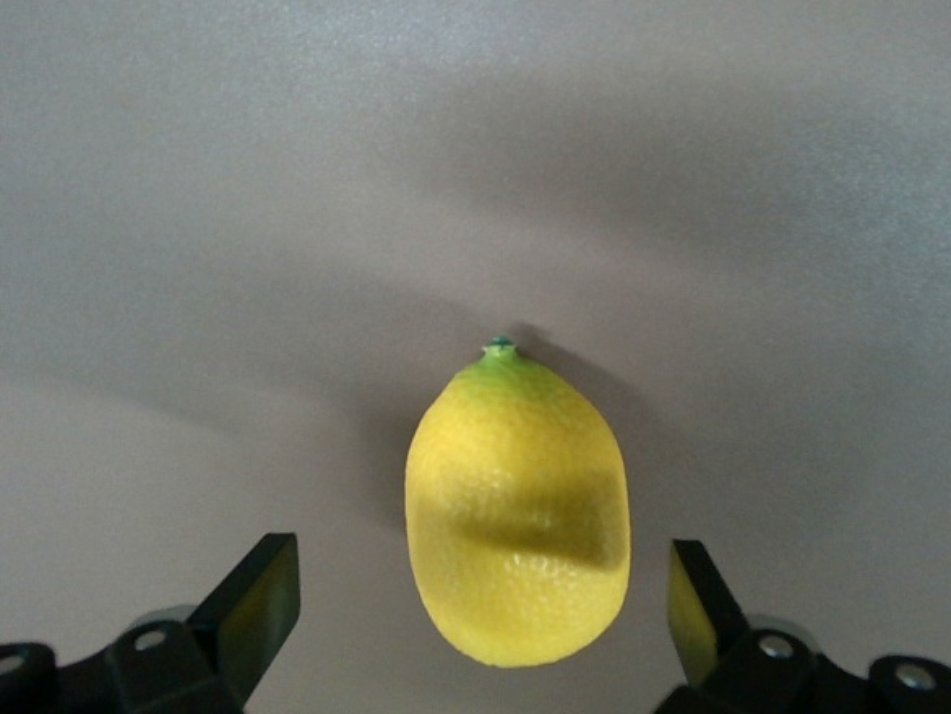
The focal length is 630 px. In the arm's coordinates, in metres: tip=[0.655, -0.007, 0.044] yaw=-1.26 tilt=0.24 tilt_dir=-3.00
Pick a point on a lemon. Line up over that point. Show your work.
Lemon: pixel (513, 482)
Where the gripper would land: (484, 569)
Offset right in the image: about 0.008 m
Offset up in the image: about 0.028 m
Image right, in the arm's axes = (cos(yaw), sin(yaw)) = (cos(-1.26), sin(-1.26)) = (0.306, -0.952)
Image up, in the arm's axes = (-sin(yaw), cos(yaw)) = (0.952, 0.306)
Move = offset right * image right + offset up * image up = 0.008 * (0.306, -0.952) + 0.028 * (0.952, 0.306) = (0.029, 0.001) m
New position = tip + move = (0.655, -0.007) + (0.029, 0.001) = (0.684, -0.006) m
Distance to move = sqrt(0.029^2 + 0.001^2) = 0.029 m
Lined up to begin with (within 0.02 m)? 0.029 >= 0.02, so no
